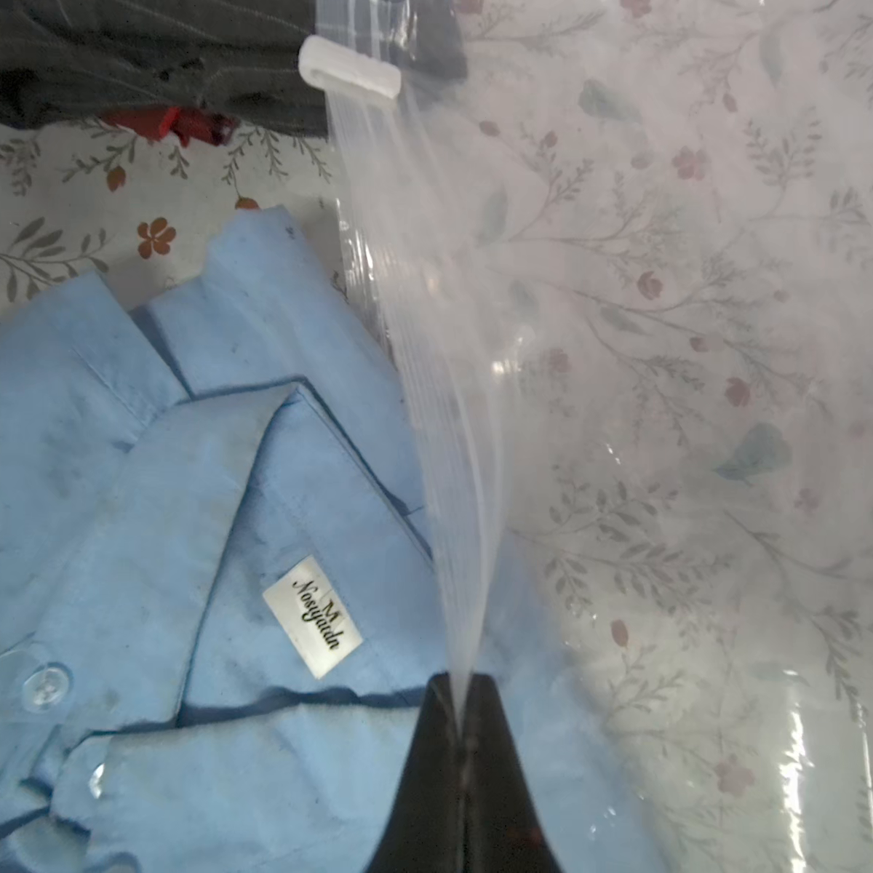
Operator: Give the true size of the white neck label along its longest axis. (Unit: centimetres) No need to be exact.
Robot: It's about 3 cm long.
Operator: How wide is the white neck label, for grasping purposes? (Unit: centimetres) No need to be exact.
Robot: 2 cm
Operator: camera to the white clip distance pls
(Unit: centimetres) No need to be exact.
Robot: 17 cm from the camera.
